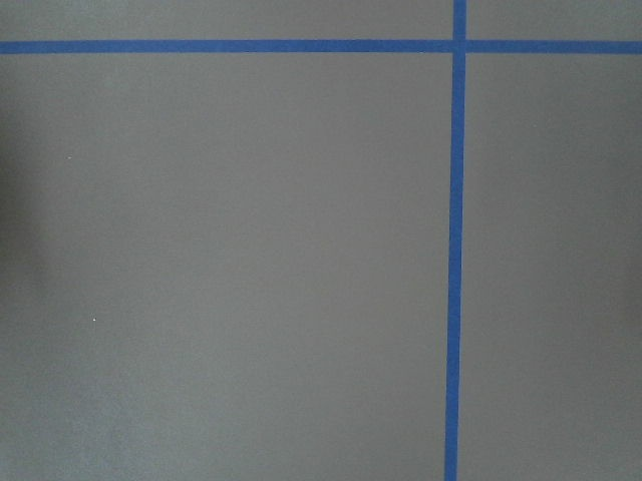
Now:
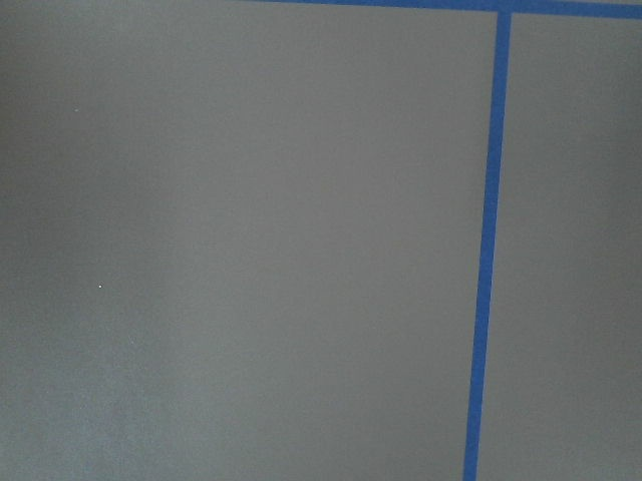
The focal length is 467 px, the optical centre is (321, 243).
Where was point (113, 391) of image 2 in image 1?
[109, 419]
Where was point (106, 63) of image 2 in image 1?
[95, 113]
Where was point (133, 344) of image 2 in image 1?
[127, 373]
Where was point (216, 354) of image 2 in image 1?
[205, 380]
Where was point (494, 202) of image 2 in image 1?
[458, 227]
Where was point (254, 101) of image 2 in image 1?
[232, 143]
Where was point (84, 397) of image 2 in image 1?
[82, 425]
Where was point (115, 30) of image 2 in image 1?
[103, 83]
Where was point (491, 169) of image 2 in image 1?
[454, 197]
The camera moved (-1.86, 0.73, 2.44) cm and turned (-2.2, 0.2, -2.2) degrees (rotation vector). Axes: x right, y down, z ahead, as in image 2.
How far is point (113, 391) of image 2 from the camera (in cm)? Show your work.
In image 1: (109, 419)
Lens distortion: small
With the camera's turn undone = (109, 419) rotated by (2.2, -0.2, 2.2) degrees = (104, 391)
Parallax in x = 104 - 113 = -9 px, too small to triangulate
Depth by eye ≈ 35.7 cm
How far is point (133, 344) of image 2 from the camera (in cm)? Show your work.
In image 1: (127, 373)
Lens distortion: small
With the camera's turn undone = (127, 373) rotated by (2.2, -0.2, 2.2) degrees = (122, 347)
Parallax in x = 122 - 133 = -11 px
Pixels from centre = 122 - 321 = -199 px
Depth = (focal length * move right - pixels from centre * move ahead) / parallax = (467 * (-1.86) - (-199) * 2.44) / (-11) = (-868.62 - (-485.56)) / (-11) = -383.06 / (-11) = 34.8 cm
